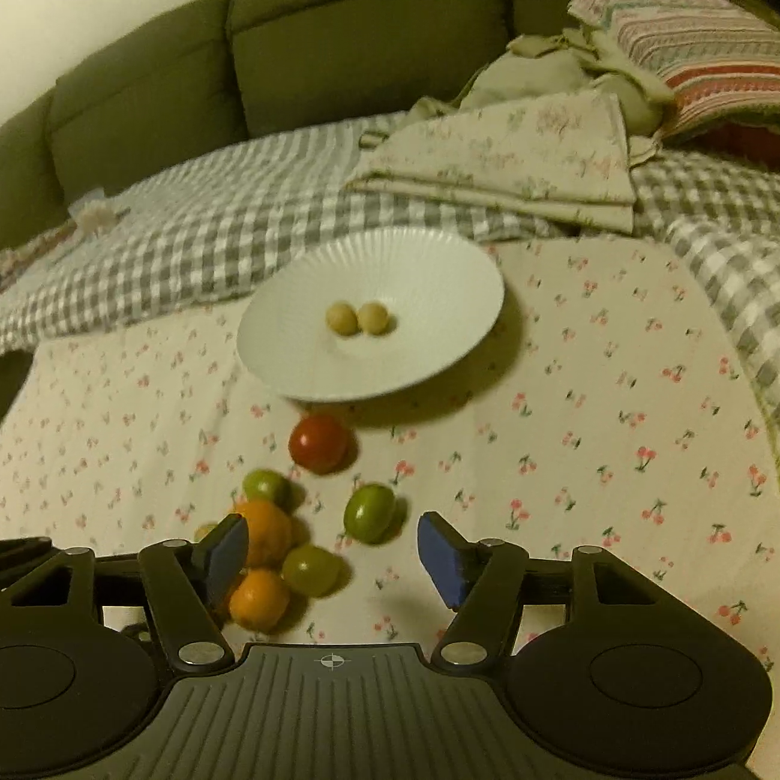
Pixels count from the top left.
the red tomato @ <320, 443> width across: 37mm
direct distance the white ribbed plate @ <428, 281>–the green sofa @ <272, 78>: 700mm
